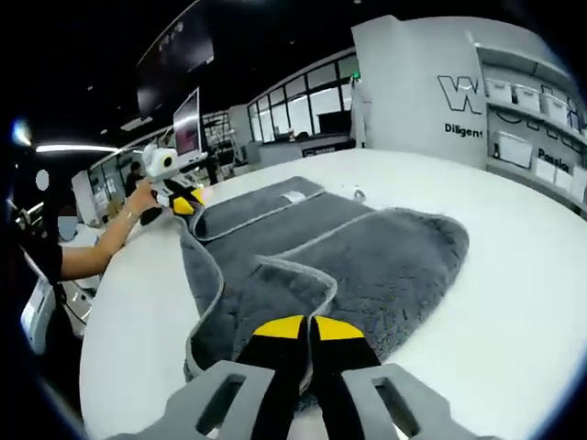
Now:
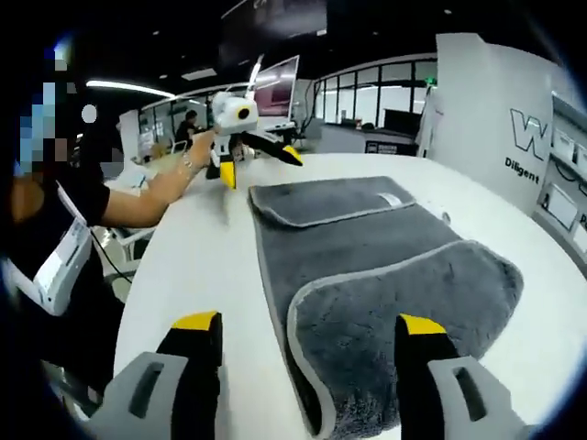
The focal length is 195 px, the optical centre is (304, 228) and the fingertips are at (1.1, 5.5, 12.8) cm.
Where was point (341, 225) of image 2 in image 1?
[237, 234]
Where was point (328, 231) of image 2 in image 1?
[224, 242]
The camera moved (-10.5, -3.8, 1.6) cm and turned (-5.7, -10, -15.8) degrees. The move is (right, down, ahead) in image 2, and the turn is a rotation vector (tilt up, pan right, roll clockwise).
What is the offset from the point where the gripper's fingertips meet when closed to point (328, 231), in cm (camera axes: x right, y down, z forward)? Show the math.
In image 1: (224, 242)
Lens distortion: too large to triangulate
Depth ≈ 27.9 cm
Right of the camera ≈ 3.6 cm
Down from the camera ≈ 0.4 cm
Offset = (right, down, depth) − fingertips = (3.6, 0.4, 27.9) − (1.1, 5.5, 12.8) = (2.5, -5.1, 15.1) cm
Between the fingers? no
